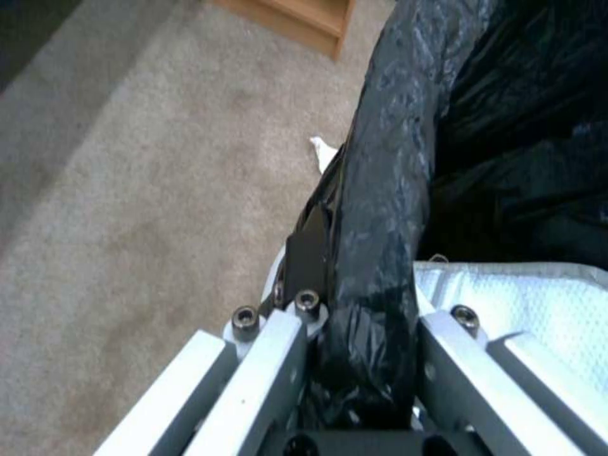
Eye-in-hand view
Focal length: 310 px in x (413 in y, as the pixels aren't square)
Let me know the depth of point (x=238, y=26). (Unit: mm)
837 millimetres
How much distance separates the camera from point (x=306, y=76) (mm)?
825 millimetres
Estimate the distance from the camera to point (x=87, y=199). (Unit: mm)
544 millimetres
Now find how far point (x=87, y=199) is from point (x=238, y=26). (Unit: mm)
518 millimetres
Of point (x=160, y=104) and point (x=152, y=254), which sits deeper in the scene?
Point (x=160, y=104)
